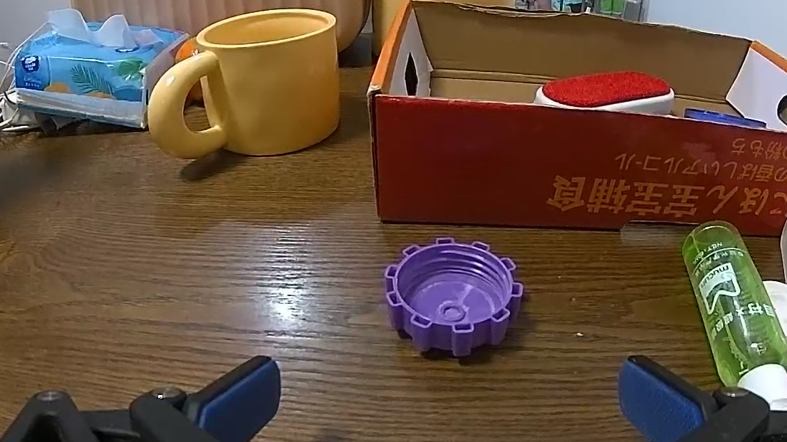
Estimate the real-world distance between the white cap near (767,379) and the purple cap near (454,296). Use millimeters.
~130 millimeters

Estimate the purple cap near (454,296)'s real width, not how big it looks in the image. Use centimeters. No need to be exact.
Just about 5 centimeters.

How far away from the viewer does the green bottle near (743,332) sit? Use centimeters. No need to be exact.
Estimated at 18 centimeters.

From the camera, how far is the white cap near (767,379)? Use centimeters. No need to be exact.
Close to 17 centimeters.

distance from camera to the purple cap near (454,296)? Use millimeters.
About 219 millimeters.

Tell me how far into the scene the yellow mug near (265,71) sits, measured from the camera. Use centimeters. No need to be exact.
Roughly 30 centimeters from the viewpoint.

